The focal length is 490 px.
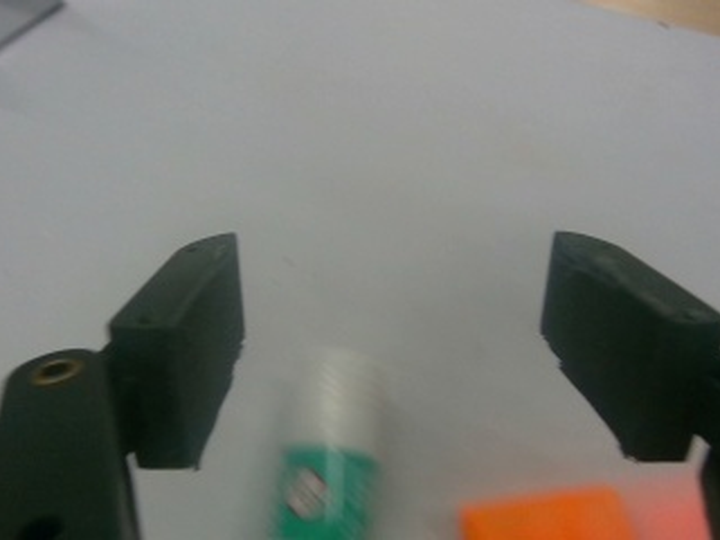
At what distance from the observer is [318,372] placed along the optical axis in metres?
0.130

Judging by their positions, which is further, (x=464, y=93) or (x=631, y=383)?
(x=464, y=93)

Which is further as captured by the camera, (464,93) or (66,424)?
(464,93)

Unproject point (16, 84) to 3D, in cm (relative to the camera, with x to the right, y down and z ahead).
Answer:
(-15.8, -8.6, 22.3)

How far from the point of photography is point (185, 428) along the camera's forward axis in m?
0.070

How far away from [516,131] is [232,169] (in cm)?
12.5

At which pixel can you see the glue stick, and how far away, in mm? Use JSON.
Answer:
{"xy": [327, 451], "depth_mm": 118}

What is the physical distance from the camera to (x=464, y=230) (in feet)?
0.615

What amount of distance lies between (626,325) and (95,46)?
10.52 inches

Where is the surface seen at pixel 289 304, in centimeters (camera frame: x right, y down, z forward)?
(-2.4, 1.2, 16.7)

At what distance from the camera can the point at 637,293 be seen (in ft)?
0.244

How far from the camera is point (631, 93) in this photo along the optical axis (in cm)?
23.7

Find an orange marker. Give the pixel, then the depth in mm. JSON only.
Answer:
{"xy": [545, 518], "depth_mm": 121}

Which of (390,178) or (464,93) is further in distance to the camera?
(464,93)

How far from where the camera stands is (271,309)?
16.6 centimetres

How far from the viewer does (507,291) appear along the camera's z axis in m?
0.174

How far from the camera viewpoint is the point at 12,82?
224 mm

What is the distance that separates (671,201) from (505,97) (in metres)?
0.086

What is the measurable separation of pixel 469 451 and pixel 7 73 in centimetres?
25.9
